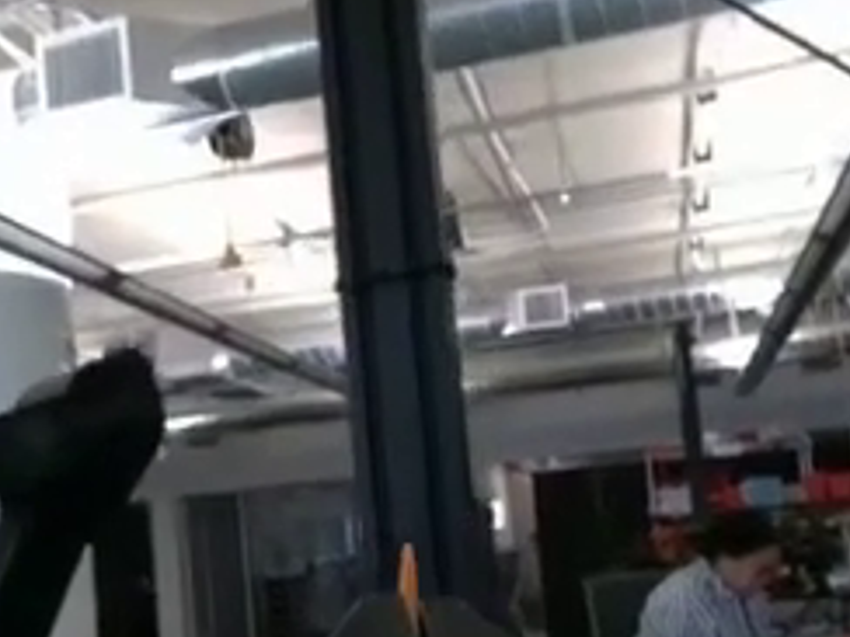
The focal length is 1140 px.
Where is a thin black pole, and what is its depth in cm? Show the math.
Location: (412, 482)
Endpoints: (337, 220), (441, 208)
Size in pixels = √((441 − 337)² + (220 − 208)²) = 105 px
Physical size ≈ 3.8 cm
Depth = focal length × physical size / size in pixels = 1140 × 3.8 / 105 = 41.3 cm
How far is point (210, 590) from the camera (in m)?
5.057
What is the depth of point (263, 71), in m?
3.509
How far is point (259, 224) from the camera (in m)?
5.248
